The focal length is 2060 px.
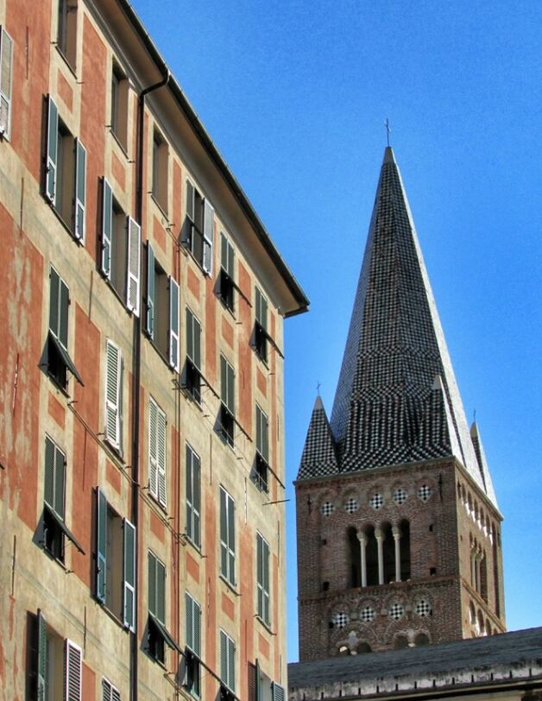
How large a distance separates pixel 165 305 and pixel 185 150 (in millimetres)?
3388

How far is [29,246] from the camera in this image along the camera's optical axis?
28.1 meters

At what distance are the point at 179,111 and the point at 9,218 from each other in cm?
818

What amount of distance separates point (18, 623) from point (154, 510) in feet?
20.1

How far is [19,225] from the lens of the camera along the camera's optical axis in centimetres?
2775

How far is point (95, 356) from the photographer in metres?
30.3

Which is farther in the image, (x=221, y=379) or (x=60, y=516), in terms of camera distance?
(x=221, y=379)

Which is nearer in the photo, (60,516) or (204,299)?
(60,516)

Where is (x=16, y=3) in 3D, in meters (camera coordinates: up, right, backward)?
(4.83, -3.54, -28.64)

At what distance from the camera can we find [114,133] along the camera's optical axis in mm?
32498

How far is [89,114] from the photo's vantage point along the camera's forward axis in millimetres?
31354

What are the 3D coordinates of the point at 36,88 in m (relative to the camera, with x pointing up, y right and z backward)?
(3.70, -3.31, -29.03)

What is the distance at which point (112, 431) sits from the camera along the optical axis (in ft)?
100

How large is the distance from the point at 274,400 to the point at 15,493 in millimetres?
13769

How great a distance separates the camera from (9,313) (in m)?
26.9

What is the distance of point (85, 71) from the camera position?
31.4 m

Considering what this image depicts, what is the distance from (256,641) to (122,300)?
25.2 feet

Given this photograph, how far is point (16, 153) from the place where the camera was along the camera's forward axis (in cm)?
2803

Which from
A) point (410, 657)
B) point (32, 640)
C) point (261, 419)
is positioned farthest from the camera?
point (410, 657)

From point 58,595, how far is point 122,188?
776 cm

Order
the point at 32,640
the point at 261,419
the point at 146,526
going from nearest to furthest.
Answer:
the point at 32,640
the point at 146,526
the point at 261,419

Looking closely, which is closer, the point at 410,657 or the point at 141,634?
the point at 141,634

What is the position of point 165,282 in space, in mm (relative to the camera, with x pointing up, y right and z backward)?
(1123, -1752, -34073)
